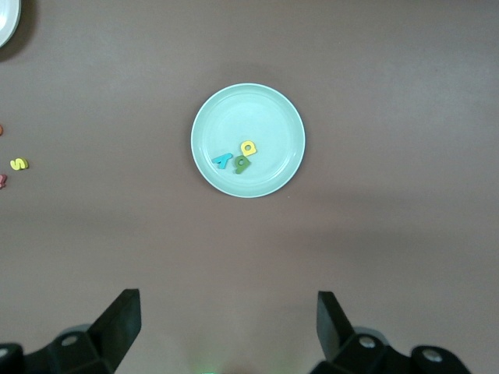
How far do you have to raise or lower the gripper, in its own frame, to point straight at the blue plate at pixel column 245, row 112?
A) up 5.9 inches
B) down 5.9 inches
A)
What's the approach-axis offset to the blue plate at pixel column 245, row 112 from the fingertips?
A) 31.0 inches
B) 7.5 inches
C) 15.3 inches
C)
